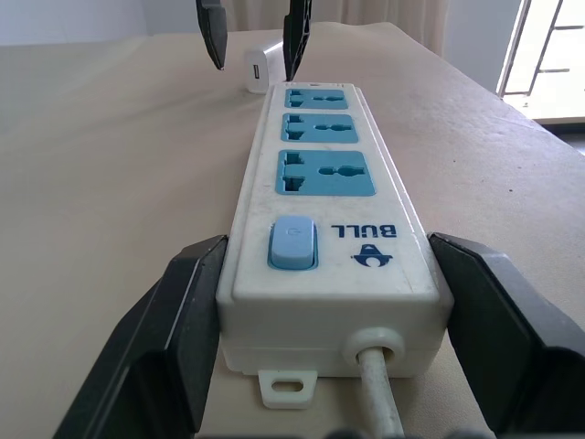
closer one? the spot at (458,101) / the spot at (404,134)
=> the spot at (404,134)
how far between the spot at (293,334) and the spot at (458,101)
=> 25.2 cm
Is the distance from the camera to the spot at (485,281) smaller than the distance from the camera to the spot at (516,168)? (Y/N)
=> Y
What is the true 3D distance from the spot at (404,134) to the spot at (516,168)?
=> 6.9 cm
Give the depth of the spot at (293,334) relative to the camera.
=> 9.0 cm
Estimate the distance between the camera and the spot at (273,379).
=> 9.8 cm
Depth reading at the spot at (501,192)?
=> 17.2 cm
